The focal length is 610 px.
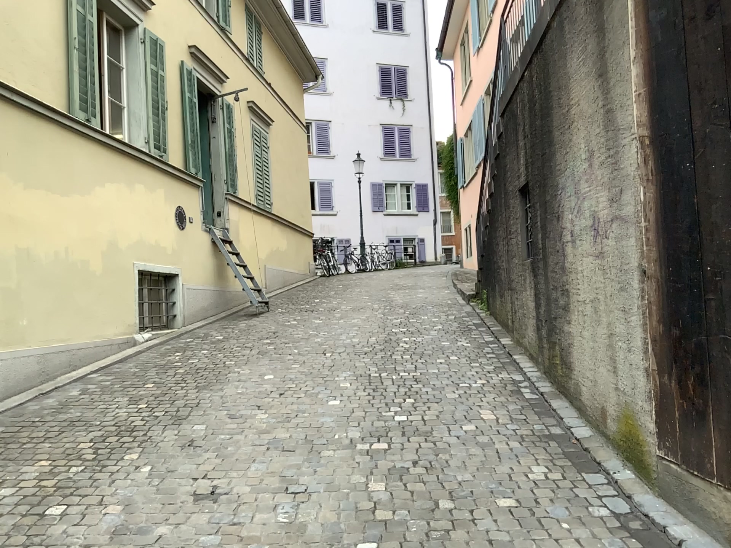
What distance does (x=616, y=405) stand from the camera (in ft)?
11.5

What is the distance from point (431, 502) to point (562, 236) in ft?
7.56

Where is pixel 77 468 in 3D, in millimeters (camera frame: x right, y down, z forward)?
(-1686, 1158, 3625)

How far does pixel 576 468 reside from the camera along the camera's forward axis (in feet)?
11.5

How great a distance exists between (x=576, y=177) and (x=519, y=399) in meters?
1.81

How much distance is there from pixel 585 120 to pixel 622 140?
647 millimetres

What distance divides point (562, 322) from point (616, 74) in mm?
1956

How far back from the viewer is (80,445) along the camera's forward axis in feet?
13.2

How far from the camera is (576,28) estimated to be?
3980 mm

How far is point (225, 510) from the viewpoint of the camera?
3.06m

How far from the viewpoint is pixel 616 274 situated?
340cm

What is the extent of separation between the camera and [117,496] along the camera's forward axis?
10.6ft

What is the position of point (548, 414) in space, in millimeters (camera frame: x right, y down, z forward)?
(1387, 1026, 4457)

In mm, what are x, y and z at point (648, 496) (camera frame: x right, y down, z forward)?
(1456, 1121, 3059)

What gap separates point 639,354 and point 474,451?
46.8 inches

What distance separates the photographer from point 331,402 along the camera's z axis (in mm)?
4855

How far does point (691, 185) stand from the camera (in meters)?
2.65
